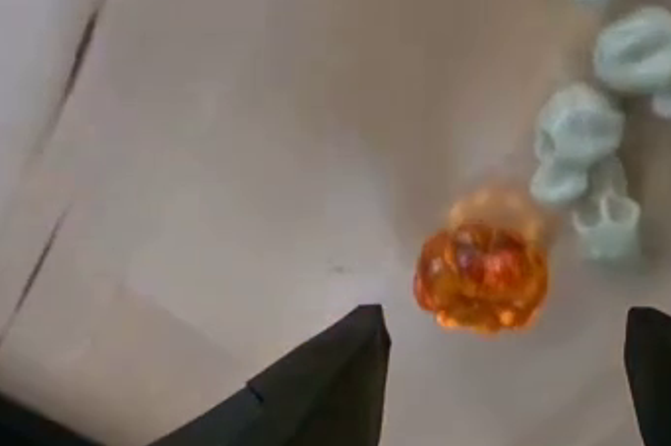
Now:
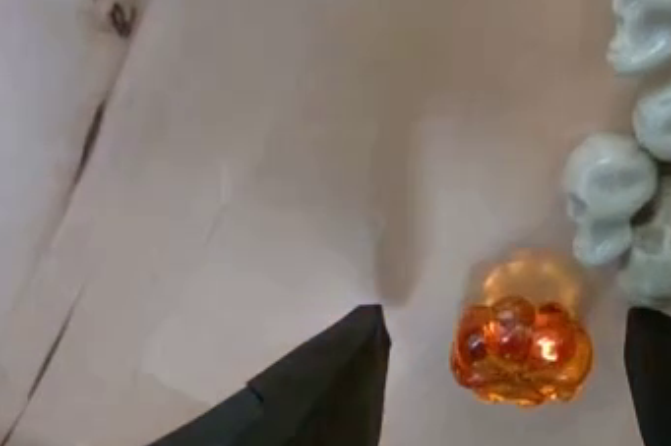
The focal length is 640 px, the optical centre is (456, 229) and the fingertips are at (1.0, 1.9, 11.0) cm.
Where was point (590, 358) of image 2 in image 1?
[544, 285]
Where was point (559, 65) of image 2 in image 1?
out of view
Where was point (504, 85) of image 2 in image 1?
[473, 14]
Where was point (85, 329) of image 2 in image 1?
[74, 240]
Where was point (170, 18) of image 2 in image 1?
out of view
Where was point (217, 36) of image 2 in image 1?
out of view
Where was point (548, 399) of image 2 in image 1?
[505, 325]
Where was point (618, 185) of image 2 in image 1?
[590, 133]
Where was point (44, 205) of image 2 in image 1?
[35, 116]
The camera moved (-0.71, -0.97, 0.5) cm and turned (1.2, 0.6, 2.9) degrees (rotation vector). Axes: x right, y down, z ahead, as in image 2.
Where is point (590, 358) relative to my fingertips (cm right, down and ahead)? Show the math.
Same point in image 1: (544, 285)
Lens distortion: small
Corrected for the turn = (544, 285) rotated by (-1.2, -0.6, -2.9) degrees = (540, 294)
Shift in y = 294 - 358 = -64 px
Pixels from centre = 294 - 229 = 65 px
Depth = (focal length * move down - pixels from centre * move ahead) / shift = (640 * (-0.97) - 65 * 0.5) / (-64) = (-620.8 - 32.5) / (-64) = -653.3 / (-64) = 10.2 cm
Right of the camera = (x - centre x) * depth / focal length = (590 - 456) * 10.2 / 640 = 2.1 cm
Down from the camera = (y - centre y) * depth / focal length = (358 - 229) * 10.2 / 640 = 2.1 cm
Offset = (right, down, depth) - fingertips = (2.1, 2.1, 10.2) - (1.0, 1.9, 11.0) = (1.1, 0.2, -0.8) cm
Between the fingers? yes
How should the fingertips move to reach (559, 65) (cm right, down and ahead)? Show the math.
Same point in image 1: out of view, so can't triangulate
Estimated depth: about 9.0 cm
Right of the camera = (x - centre x) * depth / focal length = (559 - 456) * 9.0 / 640 = 1.4 cm
Down from the camera = (y - centre y) * depth / focal length = (65 - 229) * 9.0 / 640 = -2.3 cm
Offset = (right, down, depth) - fingertips = (1.4, -2.3, 9.0) - (1.0, 1.9, 11.0) = (0.4, -4.2, -2.0) cm
Between the fingers? no
